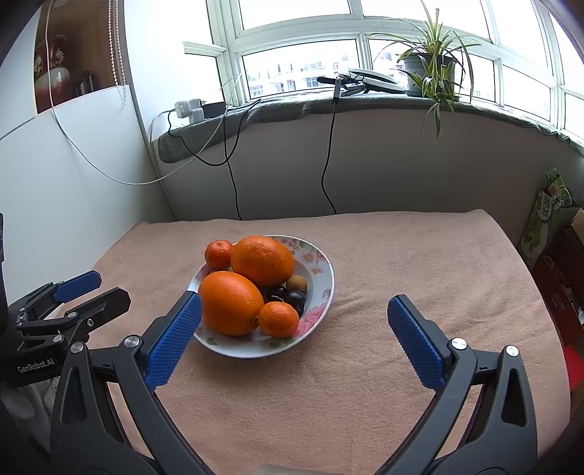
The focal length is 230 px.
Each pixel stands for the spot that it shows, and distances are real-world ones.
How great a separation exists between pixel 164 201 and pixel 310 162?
0.469 metres

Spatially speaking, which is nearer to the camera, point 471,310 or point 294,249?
point 471,310

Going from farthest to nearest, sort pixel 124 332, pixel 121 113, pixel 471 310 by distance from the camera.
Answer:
pixel 121 113 → pixel 124 332 → pixel 471 310

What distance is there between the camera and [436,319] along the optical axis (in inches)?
7.54

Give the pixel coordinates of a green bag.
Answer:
(548,215)

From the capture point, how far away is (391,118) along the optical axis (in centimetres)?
38.8

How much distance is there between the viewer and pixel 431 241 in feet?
0.946

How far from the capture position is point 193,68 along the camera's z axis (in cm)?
73.9

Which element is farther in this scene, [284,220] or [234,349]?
[284,220]

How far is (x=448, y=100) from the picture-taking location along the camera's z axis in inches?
10.40

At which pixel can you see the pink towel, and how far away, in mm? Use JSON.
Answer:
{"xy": [420, 255], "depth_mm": 273}

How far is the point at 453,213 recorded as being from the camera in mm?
332

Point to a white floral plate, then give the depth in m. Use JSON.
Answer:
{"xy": [321, 269], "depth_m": 0.251}

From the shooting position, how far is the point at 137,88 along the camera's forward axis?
428 mm

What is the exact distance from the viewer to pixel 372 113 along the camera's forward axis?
39.1 cm

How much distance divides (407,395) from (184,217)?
69.4 cm

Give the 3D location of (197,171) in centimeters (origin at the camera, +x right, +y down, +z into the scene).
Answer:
(-25.1, -15.4, 53.6)

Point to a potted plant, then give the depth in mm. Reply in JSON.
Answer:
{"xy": [430, 69], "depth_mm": 274}

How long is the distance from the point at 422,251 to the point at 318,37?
114.9cm

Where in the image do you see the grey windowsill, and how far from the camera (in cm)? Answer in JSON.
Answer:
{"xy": [292, 105], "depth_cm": 41.6}

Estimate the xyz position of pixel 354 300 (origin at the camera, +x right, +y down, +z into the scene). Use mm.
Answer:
(68, 79, 238)

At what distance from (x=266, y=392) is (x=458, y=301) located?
22.7cm
